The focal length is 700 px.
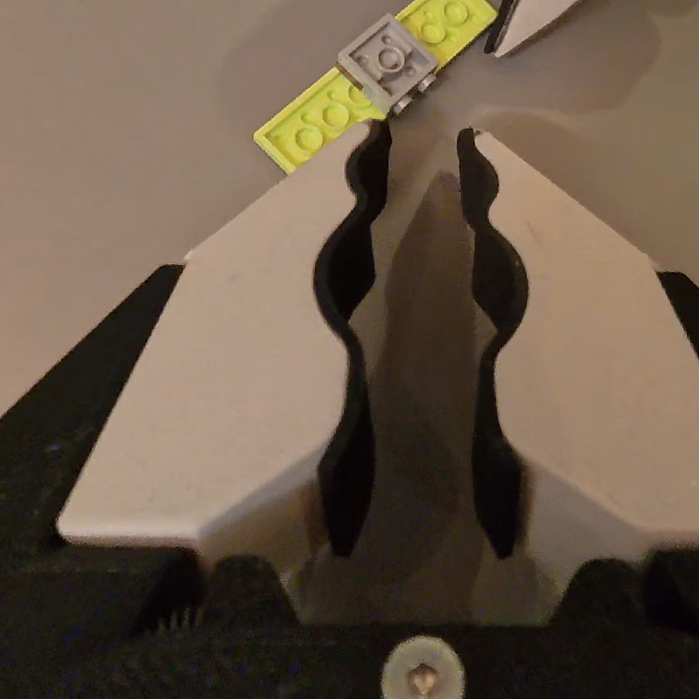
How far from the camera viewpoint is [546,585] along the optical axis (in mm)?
153

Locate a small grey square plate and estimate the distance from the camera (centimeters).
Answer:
[388,65], 14.7 centimeters

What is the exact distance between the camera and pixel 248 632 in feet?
0.20

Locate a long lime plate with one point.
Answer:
(314, 131)

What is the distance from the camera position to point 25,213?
0.472ft

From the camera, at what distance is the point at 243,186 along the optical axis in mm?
150
